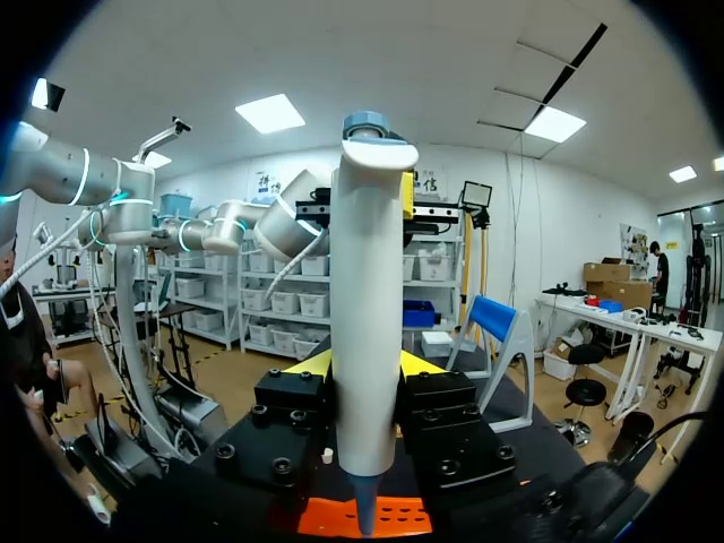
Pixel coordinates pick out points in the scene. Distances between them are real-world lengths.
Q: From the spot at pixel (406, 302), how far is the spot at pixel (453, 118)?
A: 210 cm
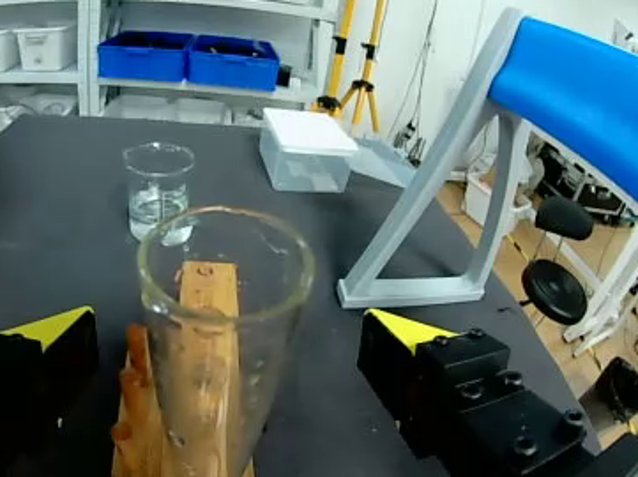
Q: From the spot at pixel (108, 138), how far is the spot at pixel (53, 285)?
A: 31 cm
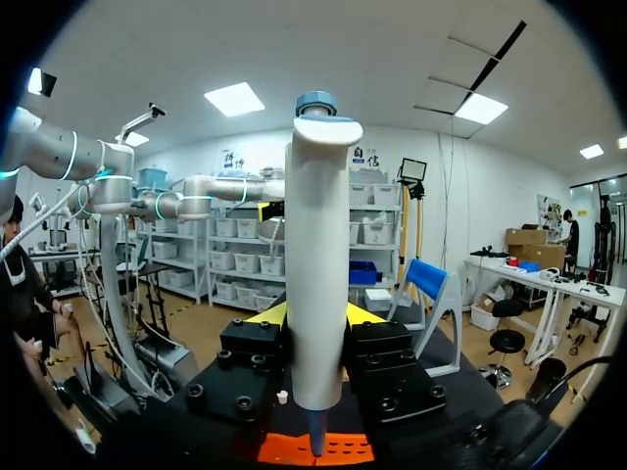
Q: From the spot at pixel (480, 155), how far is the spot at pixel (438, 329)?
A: 328 cm
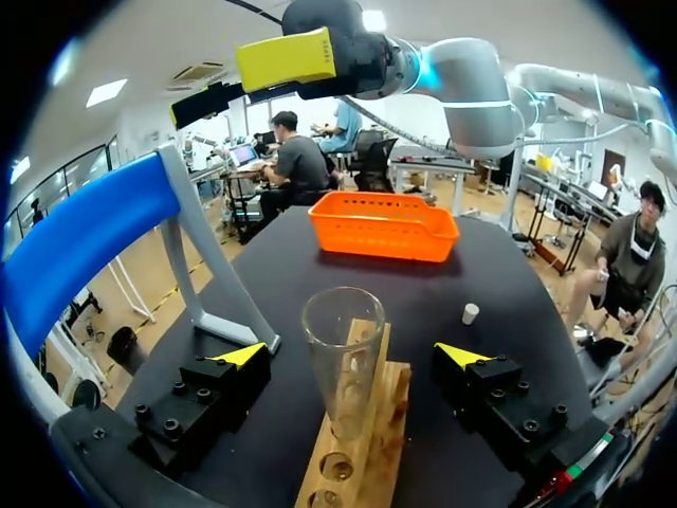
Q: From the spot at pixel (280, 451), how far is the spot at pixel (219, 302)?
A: 28 cm
